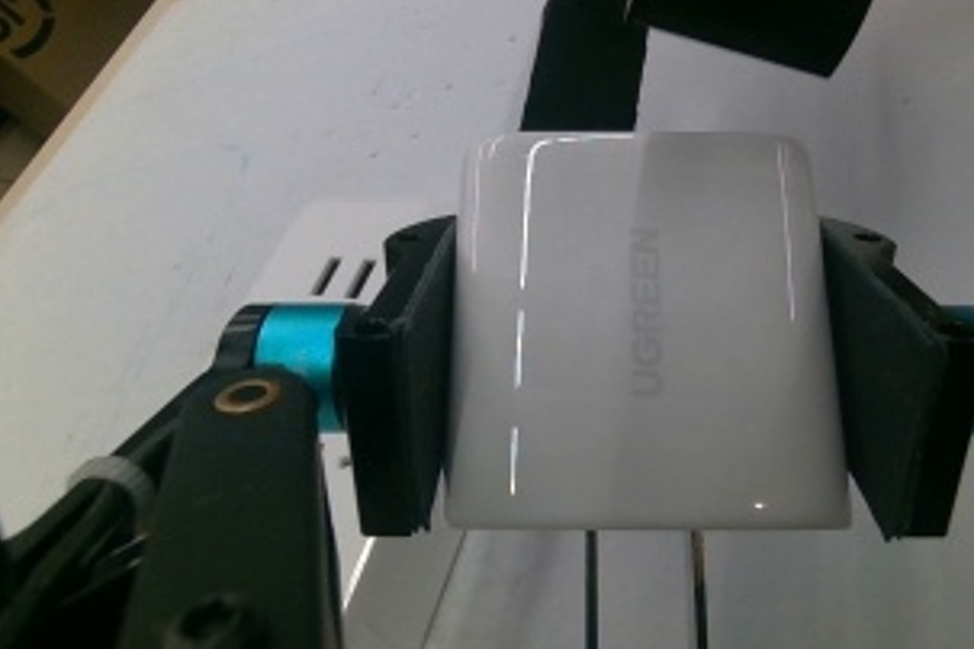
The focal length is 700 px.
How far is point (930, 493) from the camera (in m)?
0.064
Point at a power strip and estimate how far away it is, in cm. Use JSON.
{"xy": [326, 268], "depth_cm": 20.6}
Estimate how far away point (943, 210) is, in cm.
17.0
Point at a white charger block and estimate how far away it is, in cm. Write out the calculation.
Position in the image: (647, 400)
Edge pixels: (647, 136), (647, 528)
Size in pixels = 528 - 136 = 392 px
Real size: about 4.4 cm
Distance = focal length * real size / size in pixels = 700 * 4.4 / 392 = 7.9 cm
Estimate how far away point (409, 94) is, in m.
0.304
